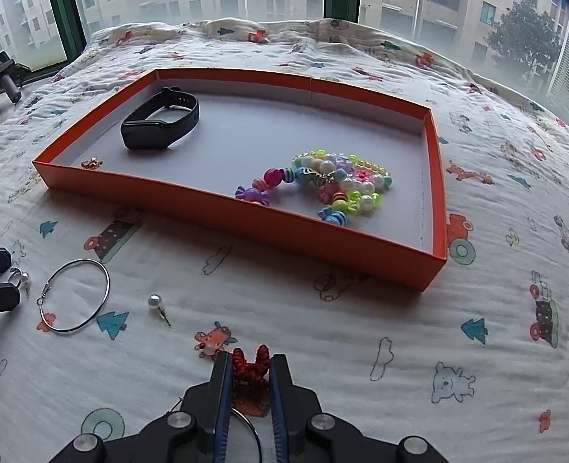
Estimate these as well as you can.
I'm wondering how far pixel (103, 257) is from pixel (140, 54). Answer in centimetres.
Approximately 46.0cm
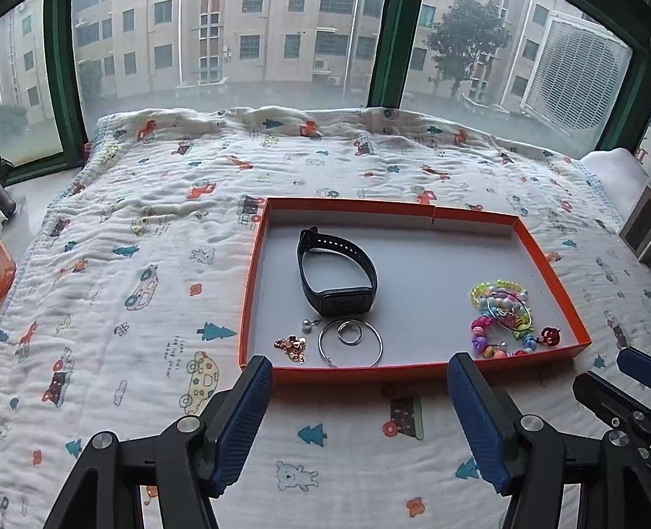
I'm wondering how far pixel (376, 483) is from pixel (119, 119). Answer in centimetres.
Approximately 61.8cm
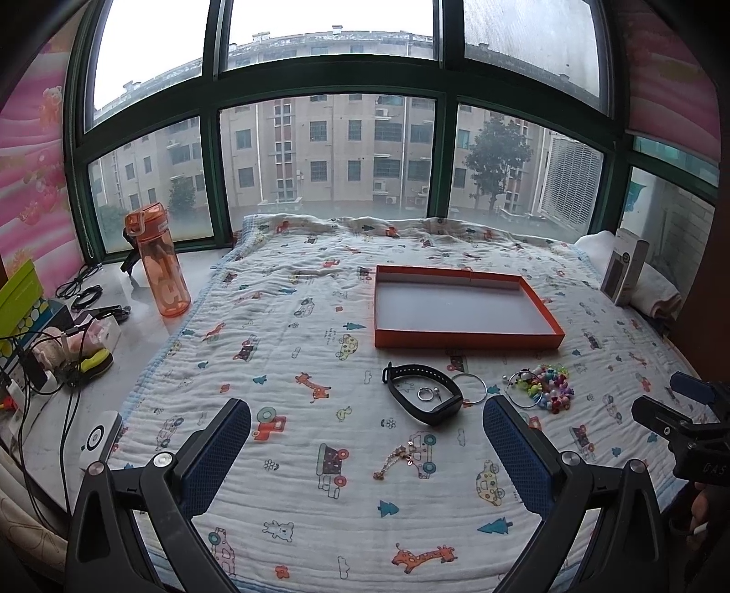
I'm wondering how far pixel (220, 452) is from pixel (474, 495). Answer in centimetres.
Approximately 23.3cm
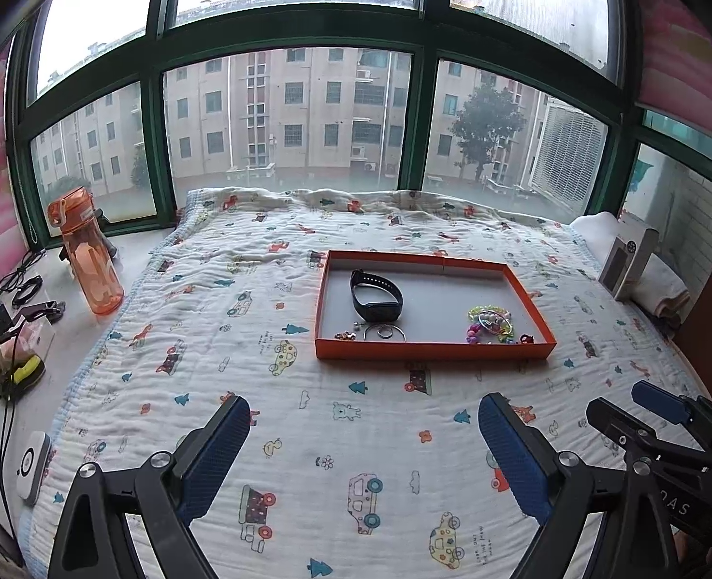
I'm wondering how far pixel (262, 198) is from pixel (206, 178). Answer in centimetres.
Approximately 17.3cm
